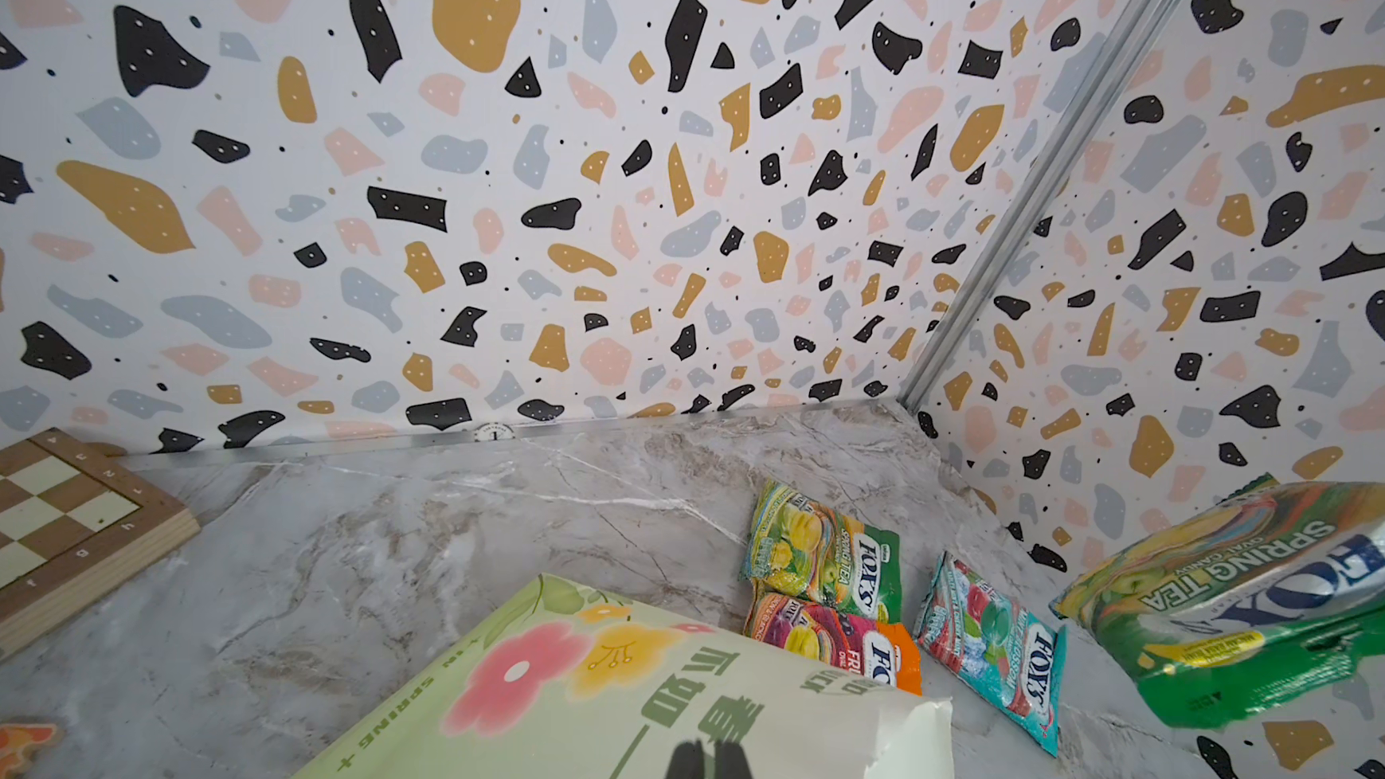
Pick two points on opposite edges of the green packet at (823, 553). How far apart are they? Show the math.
Physical span ≈ 16.5 cm
Edges: (751, 526), (900, 582)
Span in pixels = sqrt((900 - 751)^2 + (582 - 526)^2) = 159 px
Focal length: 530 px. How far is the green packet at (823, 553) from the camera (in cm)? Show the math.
Depth = focal length * physical span / span in pixels = 530 * 16.5 / 159 = 55.0 cm
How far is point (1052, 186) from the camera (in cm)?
63.2
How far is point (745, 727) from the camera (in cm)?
15.3
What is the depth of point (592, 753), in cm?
17.8
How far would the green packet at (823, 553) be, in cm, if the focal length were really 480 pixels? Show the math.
Depth = focal length * physical span / span in pixels = 480 * 16.5 / 159 = 49.8 cm
